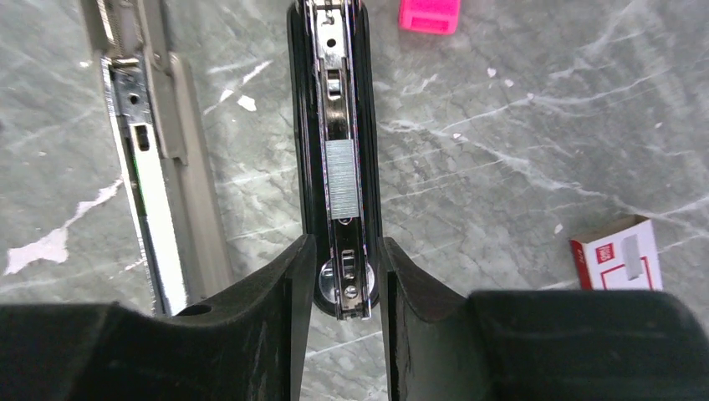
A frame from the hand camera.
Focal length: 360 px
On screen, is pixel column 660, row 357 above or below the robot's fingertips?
Below.
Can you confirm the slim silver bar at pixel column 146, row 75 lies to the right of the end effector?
No.
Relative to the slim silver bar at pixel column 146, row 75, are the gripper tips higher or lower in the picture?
Lower.
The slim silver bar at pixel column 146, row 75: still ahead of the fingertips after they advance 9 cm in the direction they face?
No.
